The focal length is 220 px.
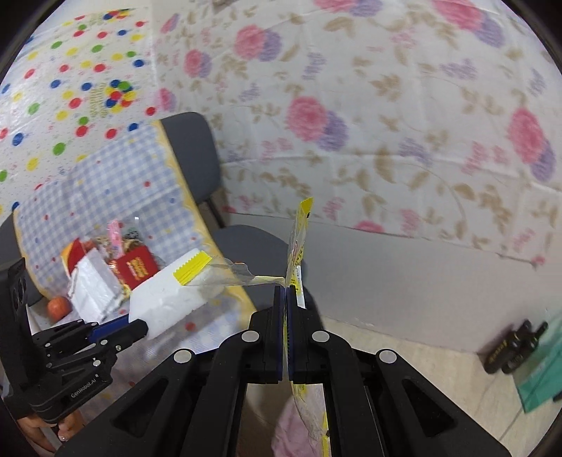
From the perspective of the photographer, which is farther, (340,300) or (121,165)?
(340,300)

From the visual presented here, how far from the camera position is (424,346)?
56.2 centimetres

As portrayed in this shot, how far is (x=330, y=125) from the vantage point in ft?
1.36

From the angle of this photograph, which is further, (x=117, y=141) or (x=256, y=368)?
(x=117, y=141)

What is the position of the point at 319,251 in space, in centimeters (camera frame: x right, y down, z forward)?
(10.5, 3.5, 63.1)

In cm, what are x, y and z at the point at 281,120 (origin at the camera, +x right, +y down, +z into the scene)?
(-0.6, -29.2, 47.2)

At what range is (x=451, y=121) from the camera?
0.26 m

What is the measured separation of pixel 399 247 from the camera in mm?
471

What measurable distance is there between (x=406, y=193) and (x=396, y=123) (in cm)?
14.7

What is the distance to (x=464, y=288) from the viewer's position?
39.9cm

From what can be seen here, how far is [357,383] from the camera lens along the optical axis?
52 millimetres

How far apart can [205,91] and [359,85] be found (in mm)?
481

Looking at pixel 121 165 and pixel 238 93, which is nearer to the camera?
pixel 121 165

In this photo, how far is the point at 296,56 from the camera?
0.35m

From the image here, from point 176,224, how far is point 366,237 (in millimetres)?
494

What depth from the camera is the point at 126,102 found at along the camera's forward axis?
537mm

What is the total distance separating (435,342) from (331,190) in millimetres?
612
